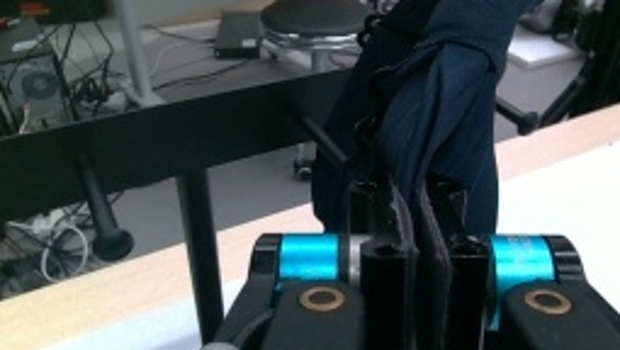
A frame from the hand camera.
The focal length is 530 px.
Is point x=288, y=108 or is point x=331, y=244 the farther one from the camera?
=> Point x=288, y=108
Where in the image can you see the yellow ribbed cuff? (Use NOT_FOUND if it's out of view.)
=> NOT_FOUND
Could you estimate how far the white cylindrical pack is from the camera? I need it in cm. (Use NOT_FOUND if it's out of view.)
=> NOT_FOUND
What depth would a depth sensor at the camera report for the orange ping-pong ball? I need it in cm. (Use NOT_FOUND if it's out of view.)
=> NOT_FOUND
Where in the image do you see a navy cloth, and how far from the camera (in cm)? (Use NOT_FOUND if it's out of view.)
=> x=443, y=83, 9.5 centimetres
